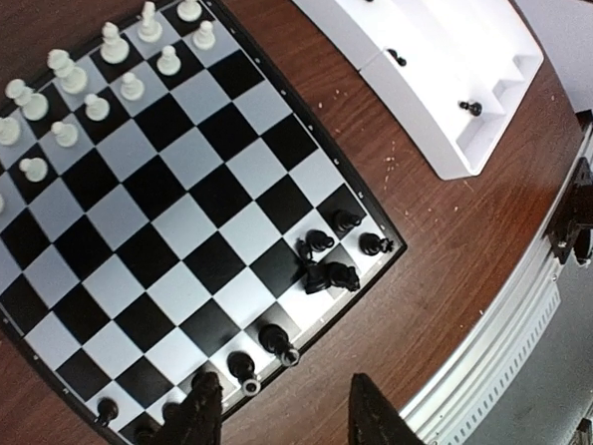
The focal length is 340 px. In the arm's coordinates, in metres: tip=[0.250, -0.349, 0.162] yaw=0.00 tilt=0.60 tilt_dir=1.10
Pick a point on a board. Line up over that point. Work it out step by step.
Board: pixel (138, 265)
Spot straight below the gripper: (228, 312)
Error right in the image ≈ -0.060 m
Error up in the image ≈ 0.031 m
Image right, in the arm's axes = (cos(yaw), sin(yaw)) = (cos(0.00), sin(0.00)) = (1.000, 0.000)
Image up, in the arm's axes = (-sin(yaw), cos(yaw)) = (0.000, 1.000)
Move = error right × image right + error up × image up = -0.060 × (1.000, 0.000) + 0.031 × (0.000, 1.000) = (-0.060, 0.031) m
Target = tip + move = (0.250, -0.349) + (-0.060, 0.031) = (0.190, -0.318) m
Distance to move = √((-0.060)² + 0.031²) = 0.068 m
Lined up to begin with (within 0.02 m)? 0.068 ≥ 0.02, so no
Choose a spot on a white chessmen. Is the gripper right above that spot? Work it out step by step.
White chessmen: pixel (33, 103)
Spot straight below the gripper: (228, 312)
Error right in the image ≈ -0.142 m
Error up in the image ≈ 0.135 m
Image right, in the arm's axes = (cos(yaw), sin(yaw)) = (cos(0.00), sin(0.00)) = (1.000, 0.000)
Image up, in the arm's axes = (-sin(yaw), cos(yaw)) = (0.000, 1.000)
Move = error right × image right + error up × image up = -0.142 × (1.000, 0.000) + 0.135 × (0.000, 1.000) = (-0.142, 0.135) m
Target = tip + move = (0.250, -0.349) + (-0.142, 0.135) = (0.108, -0.214) m
Distance to move = √((-0.142)² + 0.135²) = 0.196 m
Lined up (within 0.02 m)? 0.196 ≥ 0.02, so no
